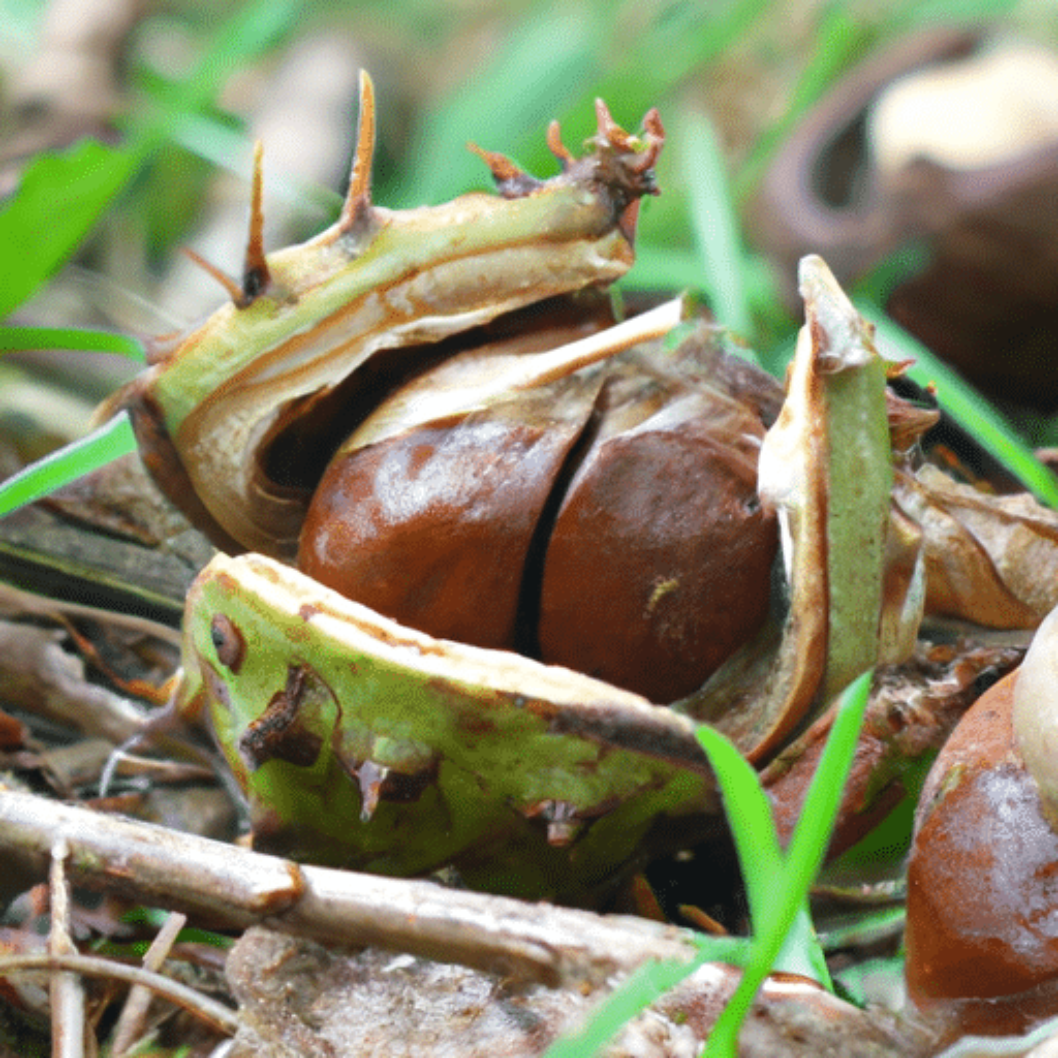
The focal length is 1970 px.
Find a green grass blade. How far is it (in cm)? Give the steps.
Location: (761, 856)
Opposite edges: (707, 726), (825, 984)
Apparent size = sqrt((825 - 707)^2 + (984 - 726)^2) = 284 px
Actual size: about 2.2 cm
Depth = focal length * actual size / apparent size = 1970 * 2.2 / 284 = 15.3 cm
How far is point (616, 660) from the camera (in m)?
0.17
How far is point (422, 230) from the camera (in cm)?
18.3
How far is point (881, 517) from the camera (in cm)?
17.1
